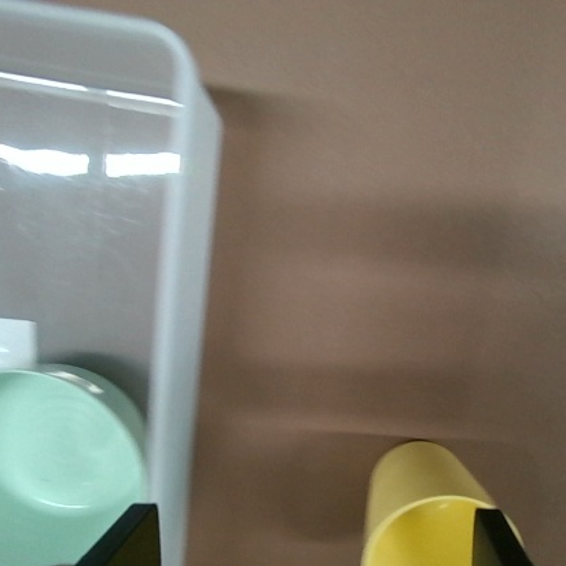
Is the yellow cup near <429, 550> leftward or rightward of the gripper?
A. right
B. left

A.

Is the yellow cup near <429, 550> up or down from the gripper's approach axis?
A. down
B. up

A.

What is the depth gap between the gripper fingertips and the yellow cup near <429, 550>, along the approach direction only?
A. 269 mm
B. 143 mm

B.

